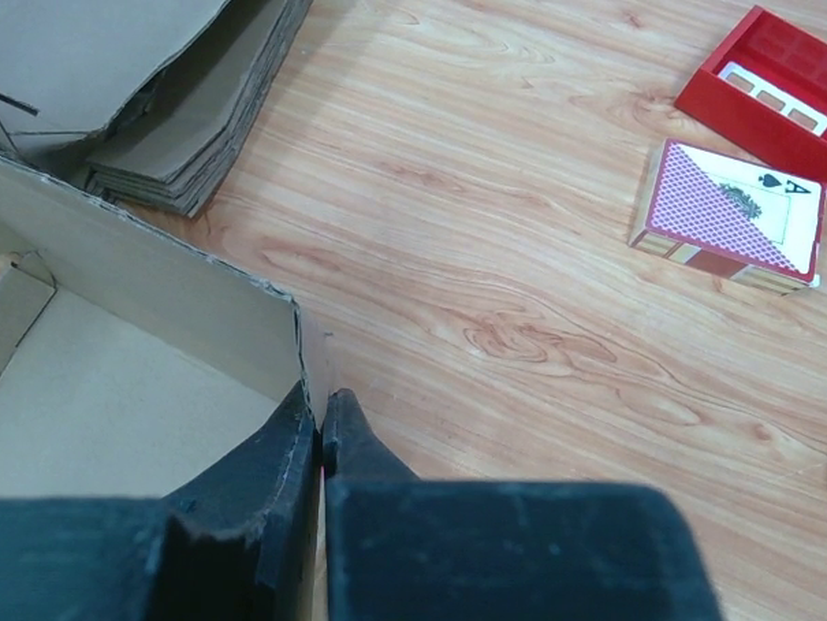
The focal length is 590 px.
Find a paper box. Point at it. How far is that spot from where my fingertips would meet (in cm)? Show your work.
Where the fingertips would meet: at (324, 395), depth ~ 14.9 cm
Paper box: at (730, 215), depth ~ 32.2 cm
Ahead = object depth - fingertip depth = 32.2 - 14.9 = 17.3 cm
Right of the fingertips ~ 21.8 cm
Down from the fingertips ~ -7.8 cm
Distance = sqrt(ahead**2 + right**2 + down**2) = sqrt(17.3**2 + 21.8**2 + (-7.8)**2) = 28.9 cm
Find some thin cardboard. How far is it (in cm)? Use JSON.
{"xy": [14, 51], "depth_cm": 34.3}
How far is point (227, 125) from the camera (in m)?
0.34
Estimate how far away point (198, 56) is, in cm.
35.6
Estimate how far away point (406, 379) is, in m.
0.32
